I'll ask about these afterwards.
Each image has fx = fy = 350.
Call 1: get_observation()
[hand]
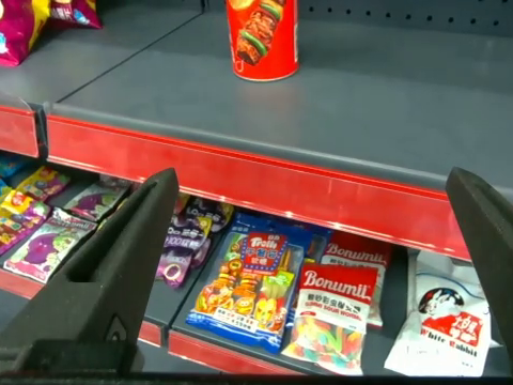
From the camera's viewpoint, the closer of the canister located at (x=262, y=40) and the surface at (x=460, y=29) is the canister located at (x=262, y=40).
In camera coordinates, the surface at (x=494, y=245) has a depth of 0.088 m.
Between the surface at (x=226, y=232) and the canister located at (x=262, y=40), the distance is 0.500 m.
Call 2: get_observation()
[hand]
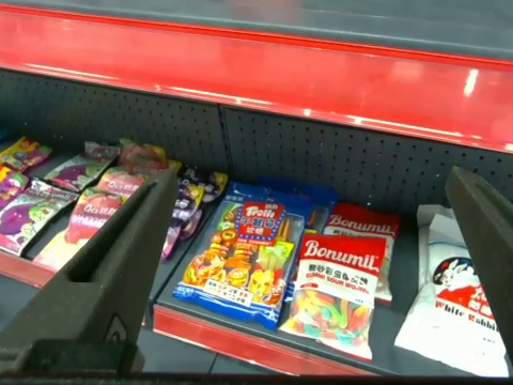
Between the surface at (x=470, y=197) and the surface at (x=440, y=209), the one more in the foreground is the surface at (x=470, y=197).
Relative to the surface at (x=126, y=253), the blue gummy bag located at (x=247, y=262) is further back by 0.454 m.
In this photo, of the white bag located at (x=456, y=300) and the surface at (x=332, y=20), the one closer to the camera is the surface at (x=332, y=20).
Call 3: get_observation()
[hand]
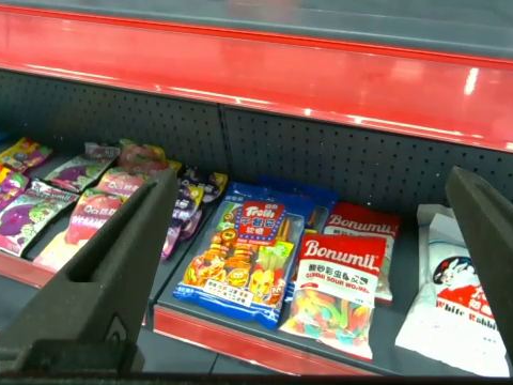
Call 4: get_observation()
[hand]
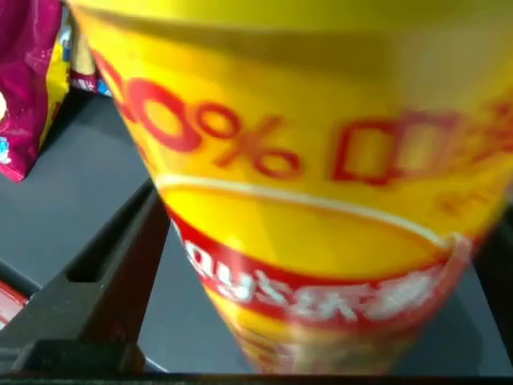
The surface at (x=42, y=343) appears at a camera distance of 0.064 m.
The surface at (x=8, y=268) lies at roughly 0.249 m from the camera.
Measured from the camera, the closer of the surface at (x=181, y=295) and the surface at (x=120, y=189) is the surface at (x=181, y=295).
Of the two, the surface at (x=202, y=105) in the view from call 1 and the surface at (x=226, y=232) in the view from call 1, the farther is the surface at (x=226, y=232) in the view from call 1.
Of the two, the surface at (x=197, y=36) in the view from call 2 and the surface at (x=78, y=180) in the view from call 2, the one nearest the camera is the surface at (x=197, y=36) in the view from call 2.
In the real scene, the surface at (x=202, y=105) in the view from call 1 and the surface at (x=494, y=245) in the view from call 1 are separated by 0.252 m, point to point.
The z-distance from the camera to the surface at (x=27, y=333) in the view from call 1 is 0.068 m.
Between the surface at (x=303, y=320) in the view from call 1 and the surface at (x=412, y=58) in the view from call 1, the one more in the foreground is the surface at (x=412, y=58) in the view from call 1.
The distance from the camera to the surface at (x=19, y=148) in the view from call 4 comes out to 0.306 m.
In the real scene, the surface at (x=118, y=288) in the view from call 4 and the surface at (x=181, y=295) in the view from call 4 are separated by 0.149 m, point to point.
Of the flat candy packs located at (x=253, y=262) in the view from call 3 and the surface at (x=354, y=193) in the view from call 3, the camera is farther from the surface at (x=354, y=193) in the view from call 3.
